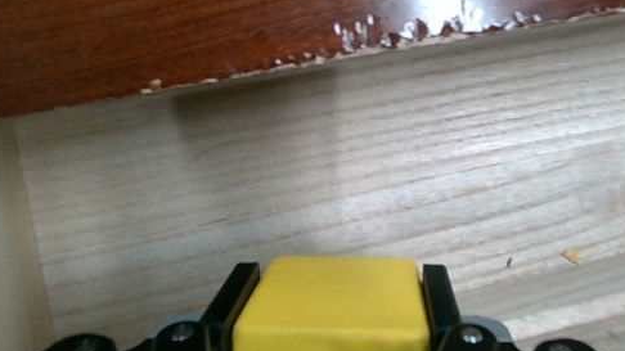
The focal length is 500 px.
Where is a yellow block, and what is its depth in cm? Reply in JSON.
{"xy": [331, 334], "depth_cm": 12.4}
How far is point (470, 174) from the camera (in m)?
0.233
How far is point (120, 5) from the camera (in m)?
0.140
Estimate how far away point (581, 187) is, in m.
0.238
